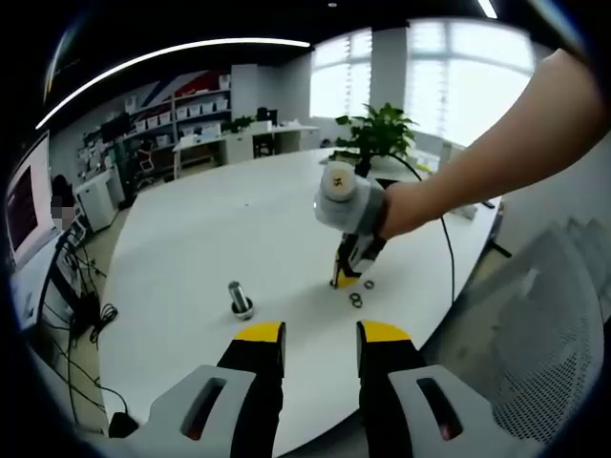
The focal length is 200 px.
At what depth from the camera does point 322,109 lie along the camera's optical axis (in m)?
3.434

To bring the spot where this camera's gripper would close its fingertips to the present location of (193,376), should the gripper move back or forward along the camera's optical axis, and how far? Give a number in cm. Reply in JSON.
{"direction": "back", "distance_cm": 7.5}

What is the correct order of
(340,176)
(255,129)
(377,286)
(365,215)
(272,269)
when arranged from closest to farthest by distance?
(340,176) < (365,215) < (377,286) < (272,269) < (255,129)

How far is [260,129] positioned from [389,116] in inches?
100.39

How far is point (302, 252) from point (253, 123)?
9.996ft

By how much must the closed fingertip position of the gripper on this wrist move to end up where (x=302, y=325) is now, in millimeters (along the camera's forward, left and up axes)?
(161, 22, -92)

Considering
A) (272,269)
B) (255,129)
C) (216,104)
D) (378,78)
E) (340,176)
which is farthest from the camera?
(216,104)

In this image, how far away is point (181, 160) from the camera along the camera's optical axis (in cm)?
379.1

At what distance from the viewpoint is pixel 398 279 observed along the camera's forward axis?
36.8cm

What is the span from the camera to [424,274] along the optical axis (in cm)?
37.6

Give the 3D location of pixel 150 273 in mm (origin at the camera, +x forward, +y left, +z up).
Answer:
(341, 390, -94)

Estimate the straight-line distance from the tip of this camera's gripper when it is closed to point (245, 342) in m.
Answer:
0.054

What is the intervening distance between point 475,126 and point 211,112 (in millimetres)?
5235

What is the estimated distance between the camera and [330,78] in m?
2.981

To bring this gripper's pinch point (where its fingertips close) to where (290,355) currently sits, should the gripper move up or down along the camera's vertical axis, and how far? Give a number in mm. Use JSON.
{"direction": "down", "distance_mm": 121}

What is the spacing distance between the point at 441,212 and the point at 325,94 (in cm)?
402.2

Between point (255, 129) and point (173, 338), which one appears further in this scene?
point (255, 129)

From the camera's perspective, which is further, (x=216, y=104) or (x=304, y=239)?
(x=216, y=104)

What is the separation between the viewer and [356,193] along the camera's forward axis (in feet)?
0.681

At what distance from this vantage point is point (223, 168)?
3.304 ft

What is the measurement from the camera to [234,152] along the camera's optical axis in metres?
2.640

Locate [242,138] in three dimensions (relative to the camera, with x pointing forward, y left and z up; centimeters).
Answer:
(261.3, 111.5, 138.9)

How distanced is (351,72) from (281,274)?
3607 mm

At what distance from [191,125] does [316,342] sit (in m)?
5.436

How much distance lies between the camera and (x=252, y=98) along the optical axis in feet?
13.722

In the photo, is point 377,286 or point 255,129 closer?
point 377,286

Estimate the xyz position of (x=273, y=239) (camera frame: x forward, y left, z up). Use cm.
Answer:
(46.8, 10.6, -1.5)
